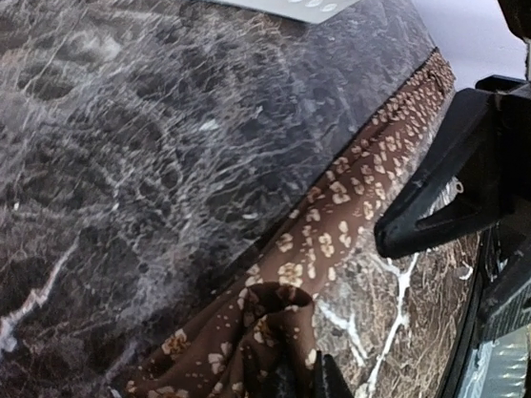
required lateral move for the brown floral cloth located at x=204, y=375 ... left
